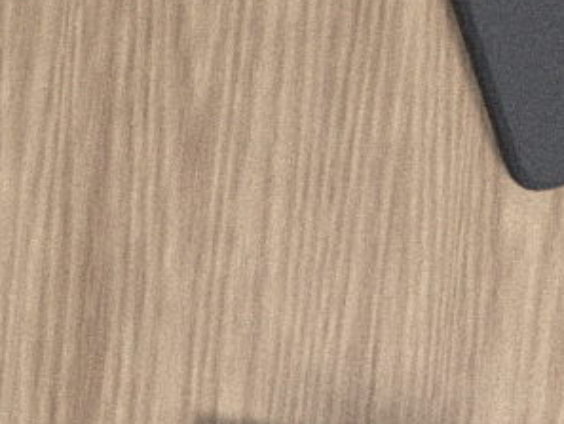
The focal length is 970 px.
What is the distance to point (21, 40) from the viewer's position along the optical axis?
0.248 m

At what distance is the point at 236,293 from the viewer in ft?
0.840

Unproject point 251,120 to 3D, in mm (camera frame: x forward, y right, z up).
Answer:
(258, -8, 24)

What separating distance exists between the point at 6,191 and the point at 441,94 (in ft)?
0.388

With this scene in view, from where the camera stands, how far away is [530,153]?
264mm

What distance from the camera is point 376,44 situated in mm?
265

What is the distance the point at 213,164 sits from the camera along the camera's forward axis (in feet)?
0.840

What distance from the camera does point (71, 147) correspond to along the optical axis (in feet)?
0.818

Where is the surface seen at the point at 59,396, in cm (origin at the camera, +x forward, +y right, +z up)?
(24.7, -5.7, -4.7)

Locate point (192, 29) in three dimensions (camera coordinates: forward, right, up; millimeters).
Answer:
(256, -23, 47)

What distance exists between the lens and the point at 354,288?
26.2 cm

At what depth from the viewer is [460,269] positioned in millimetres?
268

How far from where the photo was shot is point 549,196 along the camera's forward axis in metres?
0.274
